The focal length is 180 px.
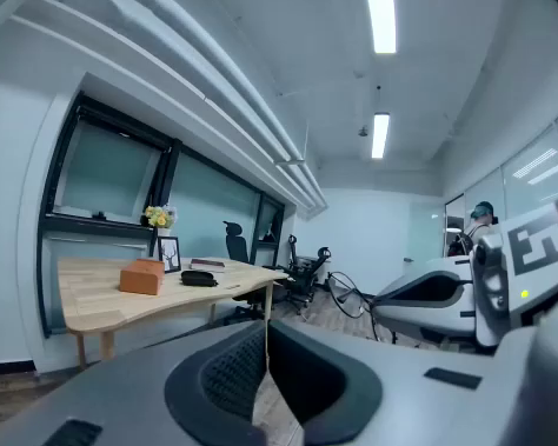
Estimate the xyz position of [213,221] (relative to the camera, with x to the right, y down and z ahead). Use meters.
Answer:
(-0.824, -0.022, 2.153)

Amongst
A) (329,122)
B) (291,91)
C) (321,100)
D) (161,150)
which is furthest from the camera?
(329,122)

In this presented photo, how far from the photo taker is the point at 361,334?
193.0 centimetres

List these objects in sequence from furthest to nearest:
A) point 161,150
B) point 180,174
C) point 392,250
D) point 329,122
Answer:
point 392,250, point 329,122, point 180,174, point 161,150

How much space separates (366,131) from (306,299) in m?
3.063

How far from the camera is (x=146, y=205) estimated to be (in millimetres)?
1392

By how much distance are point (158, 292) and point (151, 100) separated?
129.1cm

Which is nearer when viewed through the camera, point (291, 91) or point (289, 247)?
point (291, 91)

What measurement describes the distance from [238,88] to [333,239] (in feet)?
12.352

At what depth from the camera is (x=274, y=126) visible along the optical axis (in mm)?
1532

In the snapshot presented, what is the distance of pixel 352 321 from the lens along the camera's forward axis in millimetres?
2337

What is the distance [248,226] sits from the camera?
2.877m

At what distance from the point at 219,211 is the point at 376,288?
370.5cm

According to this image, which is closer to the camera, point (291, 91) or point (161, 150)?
point (161, 150)

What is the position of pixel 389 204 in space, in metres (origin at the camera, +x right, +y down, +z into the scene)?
(2.594, -0.475, 3.866)

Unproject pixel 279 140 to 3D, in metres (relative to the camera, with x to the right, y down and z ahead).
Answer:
(0.012, -0.851, 1.760)

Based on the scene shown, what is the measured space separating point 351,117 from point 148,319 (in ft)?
11.907

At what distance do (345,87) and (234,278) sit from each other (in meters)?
2.878

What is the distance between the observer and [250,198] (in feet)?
9.333

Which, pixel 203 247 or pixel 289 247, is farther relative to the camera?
pixel 289 247

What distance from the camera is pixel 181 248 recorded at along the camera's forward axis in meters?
1.727

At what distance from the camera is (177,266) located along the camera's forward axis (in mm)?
921

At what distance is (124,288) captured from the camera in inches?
19.00
